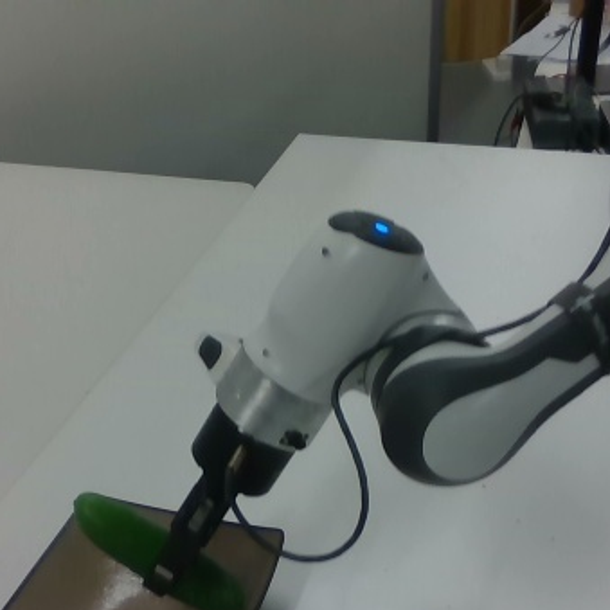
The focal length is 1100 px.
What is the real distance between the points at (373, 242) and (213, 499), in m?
0.239
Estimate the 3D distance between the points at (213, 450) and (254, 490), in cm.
4.6
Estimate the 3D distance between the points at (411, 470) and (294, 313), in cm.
14.0
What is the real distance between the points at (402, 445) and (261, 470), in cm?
13.3
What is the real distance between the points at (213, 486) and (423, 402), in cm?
19.7
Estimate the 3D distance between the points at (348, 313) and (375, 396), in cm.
7.0
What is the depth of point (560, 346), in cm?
73.6
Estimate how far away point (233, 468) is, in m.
0.851
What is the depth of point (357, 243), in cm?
76.6
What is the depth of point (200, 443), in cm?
86.5
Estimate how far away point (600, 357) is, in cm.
74.7
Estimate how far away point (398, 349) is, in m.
0.793
